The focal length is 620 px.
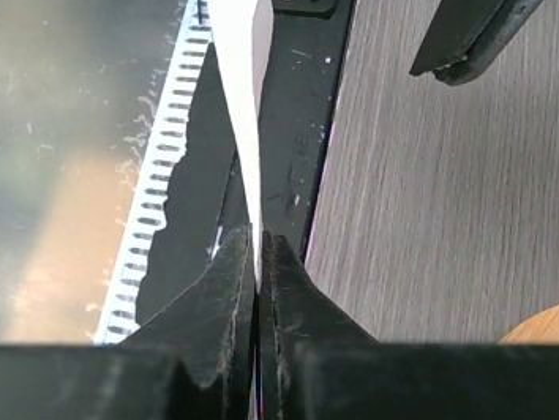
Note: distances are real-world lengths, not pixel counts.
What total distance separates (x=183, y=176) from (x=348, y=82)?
0.133 metres

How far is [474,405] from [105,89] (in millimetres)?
470

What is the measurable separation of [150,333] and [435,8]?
403mm

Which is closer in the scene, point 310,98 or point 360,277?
point 360,277

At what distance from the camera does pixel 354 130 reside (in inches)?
16.63

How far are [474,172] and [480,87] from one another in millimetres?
60

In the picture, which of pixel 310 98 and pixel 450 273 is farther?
pixel 310 98

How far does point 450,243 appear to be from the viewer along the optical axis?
39.2 cm

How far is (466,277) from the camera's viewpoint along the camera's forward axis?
38.5cm

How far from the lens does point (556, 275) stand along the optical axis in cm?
37.5

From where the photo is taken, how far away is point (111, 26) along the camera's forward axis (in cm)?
48.2

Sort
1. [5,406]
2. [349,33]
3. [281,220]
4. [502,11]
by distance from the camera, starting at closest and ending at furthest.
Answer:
[5,406], [502,11], [281,220], [349,33]

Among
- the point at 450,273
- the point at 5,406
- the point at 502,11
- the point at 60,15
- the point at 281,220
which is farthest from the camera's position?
the point at 60,15

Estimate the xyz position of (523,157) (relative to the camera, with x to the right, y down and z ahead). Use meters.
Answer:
(0.156, -0.034, 0.396)

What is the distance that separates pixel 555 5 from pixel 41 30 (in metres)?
0.392

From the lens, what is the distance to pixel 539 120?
399 millimetres

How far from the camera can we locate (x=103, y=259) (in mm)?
433

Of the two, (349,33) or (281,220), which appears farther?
(349,33)

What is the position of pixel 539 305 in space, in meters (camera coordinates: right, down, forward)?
(0.154, 0.057, 0.373)

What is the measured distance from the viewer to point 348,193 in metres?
0.413

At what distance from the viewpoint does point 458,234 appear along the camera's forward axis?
39.2 cm

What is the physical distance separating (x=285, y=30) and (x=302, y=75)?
0.130 feet

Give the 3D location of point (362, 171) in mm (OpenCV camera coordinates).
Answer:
(55, -26, 414)
